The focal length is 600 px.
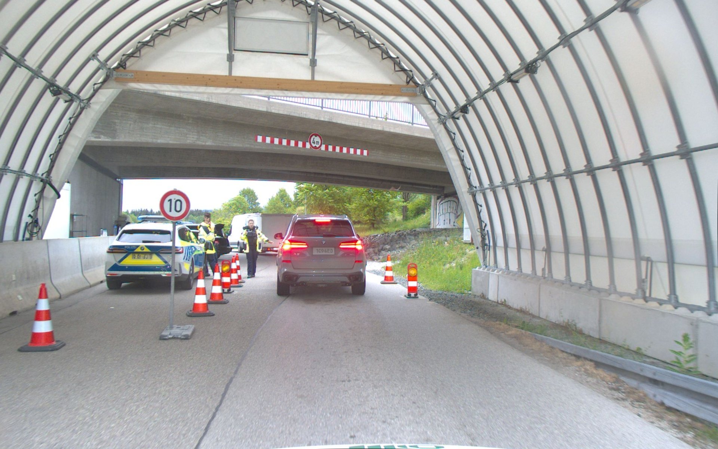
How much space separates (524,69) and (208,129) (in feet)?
57.7

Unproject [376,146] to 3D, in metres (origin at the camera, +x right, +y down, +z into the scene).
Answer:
(0.56, -3.49, 29.67)

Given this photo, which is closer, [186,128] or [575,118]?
[575,118]

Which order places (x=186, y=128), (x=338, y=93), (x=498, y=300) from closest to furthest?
(x=498, y=300) → (x=338, y=93) → (x=186, y=128)

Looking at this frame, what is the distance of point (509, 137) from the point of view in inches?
464

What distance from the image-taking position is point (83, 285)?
543 inches

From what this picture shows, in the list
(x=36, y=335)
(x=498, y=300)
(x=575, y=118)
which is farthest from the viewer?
(x=498, y=300)

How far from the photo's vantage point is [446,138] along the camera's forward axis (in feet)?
48.4

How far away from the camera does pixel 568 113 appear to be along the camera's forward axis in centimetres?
937

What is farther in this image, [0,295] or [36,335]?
[0,295]

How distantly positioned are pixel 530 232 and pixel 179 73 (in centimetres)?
843

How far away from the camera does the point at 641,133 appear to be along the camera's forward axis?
7.78 meters

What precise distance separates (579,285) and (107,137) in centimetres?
1861

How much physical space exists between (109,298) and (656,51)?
35.8 ft

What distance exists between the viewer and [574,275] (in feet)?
35.8

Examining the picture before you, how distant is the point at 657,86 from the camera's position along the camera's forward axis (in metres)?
7.22

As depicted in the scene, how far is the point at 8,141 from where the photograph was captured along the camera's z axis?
10917mm

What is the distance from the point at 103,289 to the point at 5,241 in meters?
2.66

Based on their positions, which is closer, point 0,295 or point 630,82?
point 630,82

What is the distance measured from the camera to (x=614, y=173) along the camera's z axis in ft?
28.6

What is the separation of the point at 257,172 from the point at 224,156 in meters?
6.62

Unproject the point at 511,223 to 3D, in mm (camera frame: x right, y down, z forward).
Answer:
(3175, 62, 13123)

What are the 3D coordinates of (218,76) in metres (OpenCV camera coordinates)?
(-3.34, -3.15, 13.81)
